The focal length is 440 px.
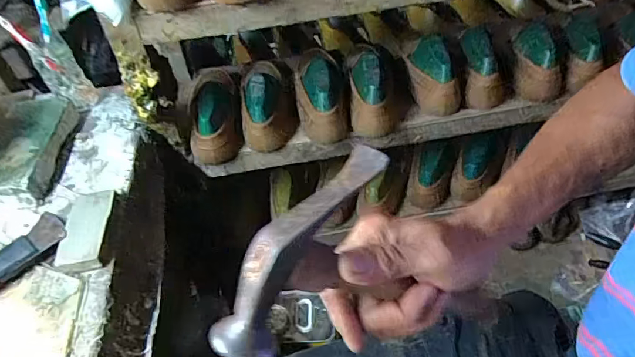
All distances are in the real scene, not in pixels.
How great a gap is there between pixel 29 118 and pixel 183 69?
33.1 cm

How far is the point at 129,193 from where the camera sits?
1.901 feet

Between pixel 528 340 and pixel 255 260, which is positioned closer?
pixel 255 260

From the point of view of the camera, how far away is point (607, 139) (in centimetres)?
35.5

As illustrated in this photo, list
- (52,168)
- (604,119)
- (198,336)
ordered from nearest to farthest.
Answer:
(604,119)
(52,168)
(198,336)

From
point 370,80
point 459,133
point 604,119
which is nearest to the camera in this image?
point 604,119

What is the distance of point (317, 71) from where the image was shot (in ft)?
2.40

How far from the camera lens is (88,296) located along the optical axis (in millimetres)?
464

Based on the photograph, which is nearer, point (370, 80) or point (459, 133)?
point (370, 80)

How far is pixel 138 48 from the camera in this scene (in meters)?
0.60

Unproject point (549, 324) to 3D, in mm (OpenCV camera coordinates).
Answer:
(213, 134, 405)

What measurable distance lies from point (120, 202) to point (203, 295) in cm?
49.3

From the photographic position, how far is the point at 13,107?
64.2cm

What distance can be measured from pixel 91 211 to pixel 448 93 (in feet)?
1.80

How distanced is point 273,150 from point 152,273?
286 millimetres

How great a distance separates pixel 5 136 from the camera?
1.996 ft

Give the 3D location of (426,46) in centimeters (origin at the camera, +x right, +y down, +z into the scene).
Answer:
(19.7, -24.0, 80.0)

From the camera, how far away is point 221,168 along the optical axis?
0.75 metres

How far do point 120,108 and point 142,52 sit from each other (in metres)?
0.13

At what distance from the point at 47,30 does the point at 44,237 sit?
0.956ft

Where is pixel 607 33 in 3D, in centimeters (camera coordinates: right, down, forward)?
(54.5, -27.4, 83.1)

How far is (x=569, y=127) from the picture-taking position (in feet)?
1.21
